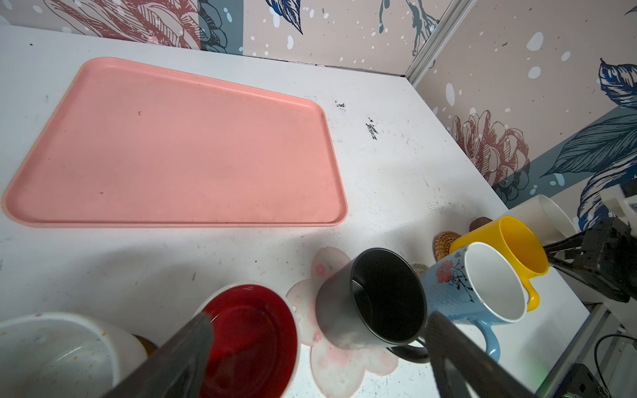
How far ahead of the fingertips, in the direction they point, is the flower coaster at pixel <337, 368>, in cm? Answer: 8.0cm forward.
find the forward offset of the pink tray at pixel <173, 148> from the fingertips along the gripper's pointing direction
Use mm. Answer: It's 249mm.
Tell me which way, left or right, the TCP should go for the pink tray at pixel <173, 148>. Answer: I'm going with left.
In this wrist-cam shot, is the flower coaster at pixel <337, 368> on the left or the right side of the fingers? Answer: The answer is right.
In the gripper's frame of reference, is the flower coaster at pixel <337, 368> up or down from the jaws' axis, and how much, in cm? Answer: It's 18.7cm down.
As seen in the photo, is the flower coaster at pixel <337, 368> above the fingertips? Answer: No.
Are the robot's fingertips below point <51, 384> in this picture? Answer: No.
